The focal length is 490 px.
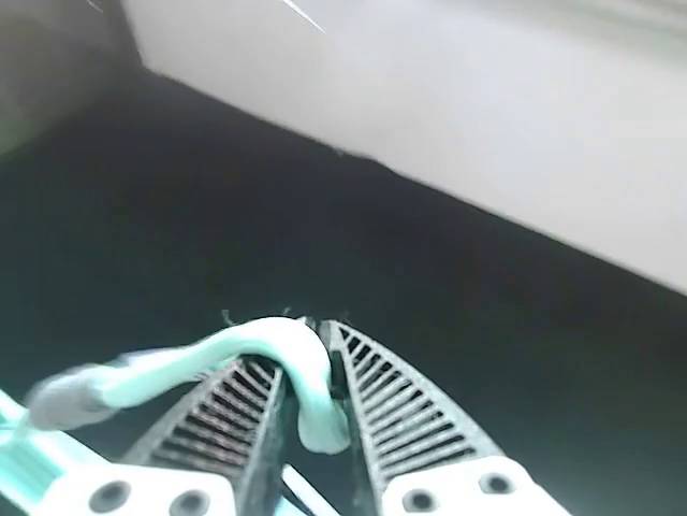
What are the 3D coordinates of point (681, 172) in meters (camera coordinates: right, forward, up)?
(0.314, 0.446, 0.071)

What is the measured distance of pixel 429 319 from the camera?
49.1 centimetres

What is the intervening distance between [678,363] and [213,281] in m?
0.47

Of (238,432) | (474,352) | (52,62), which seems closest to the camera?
(238,432)

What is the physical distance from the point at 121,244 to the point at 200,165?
159 mm

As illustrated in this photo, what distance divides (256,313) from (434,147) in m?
0.28

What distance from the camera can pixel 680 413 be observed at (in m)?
0.42

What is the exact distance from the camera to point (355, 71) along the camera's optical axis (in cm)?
56.5

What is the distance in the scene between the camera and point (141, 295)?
1.717 ft

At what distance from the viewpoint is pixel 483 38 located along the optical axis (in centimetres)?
46.0

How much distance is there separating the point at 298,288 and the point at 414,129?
23.3cm

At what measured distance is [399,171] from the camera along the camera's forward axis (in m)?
0.64

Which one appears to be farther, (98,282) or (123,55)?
(123,55)

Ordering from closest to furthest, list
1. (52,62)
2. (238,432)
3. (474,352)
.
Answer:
1. (238,432)
2. (474,352)
3. (52,62)

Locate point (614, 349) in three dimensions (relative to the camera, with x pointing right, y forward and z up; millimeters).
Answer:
(263, 466, -94)

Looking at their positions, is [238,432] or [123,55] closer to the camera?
[238,432]

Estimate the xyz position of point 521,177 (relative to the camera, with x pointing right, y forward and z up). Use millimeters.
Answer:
(204, 545, 81)

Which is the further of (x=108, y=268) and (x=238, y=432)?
(x=108, y=268)

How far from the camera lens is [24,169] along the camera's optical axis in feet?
2.18

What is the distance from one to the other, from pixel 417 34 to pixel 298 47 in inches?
6.42

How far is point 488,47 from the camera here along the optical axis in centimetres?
46.3

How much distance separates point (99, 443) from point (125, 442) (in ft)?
0.07

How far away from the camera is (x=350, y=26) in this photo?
527 millimetres
